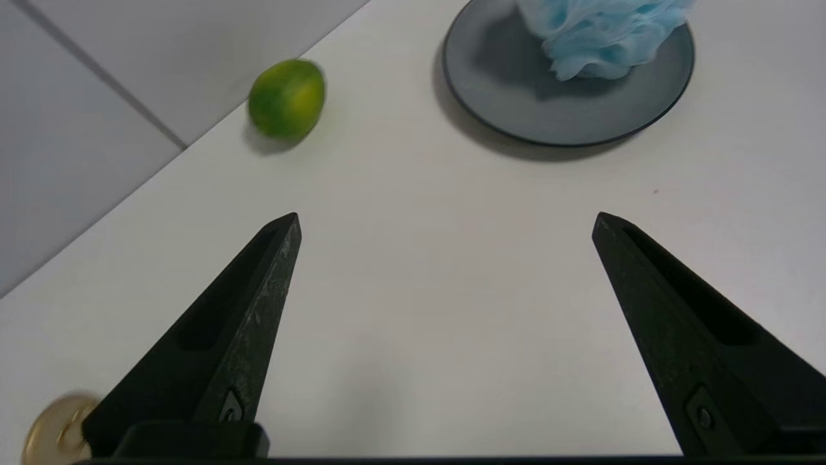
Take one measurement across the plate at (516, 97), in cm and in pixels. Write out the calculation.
Real size ≈ 22.0 cm
Opposite edges: (440, 61), (683, 94)
Size in pixels = √((683 − 440)² + (94 − 61)²) = 245 px
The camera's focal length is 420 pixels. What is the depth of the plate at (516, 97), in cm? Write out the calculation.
Depth = focal length × real size ÷ size in pixels = 420 × 22.0 ÷ 245 = 37.7 cm
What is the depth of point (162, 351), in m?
0.074
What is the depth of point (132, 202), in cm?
43.6
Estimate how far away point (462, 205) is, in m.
0.369
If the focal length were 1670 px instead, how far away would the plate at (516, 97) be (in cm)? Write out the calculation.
Depth = focal length × real size ÷ size in pixels = 1670 × 22.0 ÷ 245 = 150.0 cm
